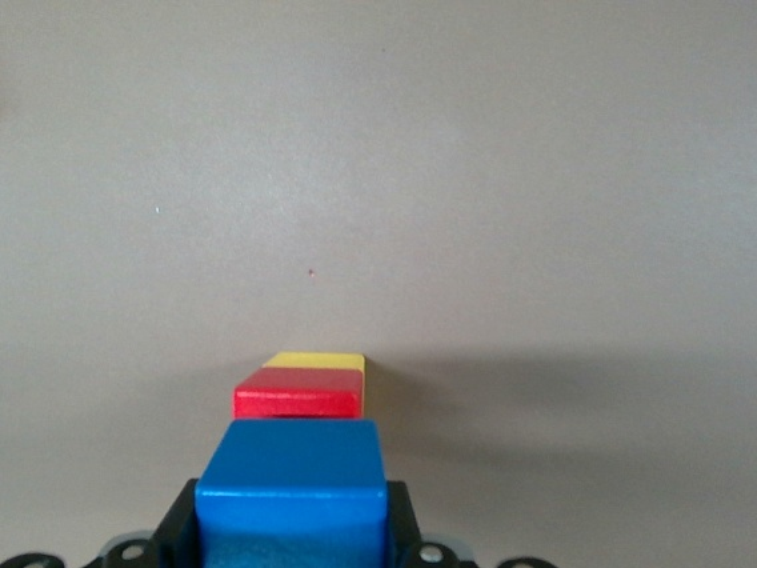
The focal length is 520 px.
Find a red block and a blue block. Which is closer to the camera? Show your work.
Red block: at (301, 396), depth ≈ 19.3 cm
Blue block: at (289, 514), depth ≈ 13.3 cm
Compare the depths: 13.3 < 19.3
Closer to the camera: blue block
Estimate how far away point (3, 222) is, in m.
0.307
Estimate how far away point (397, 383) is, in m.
0.294
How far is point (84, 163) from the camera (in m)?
0.299
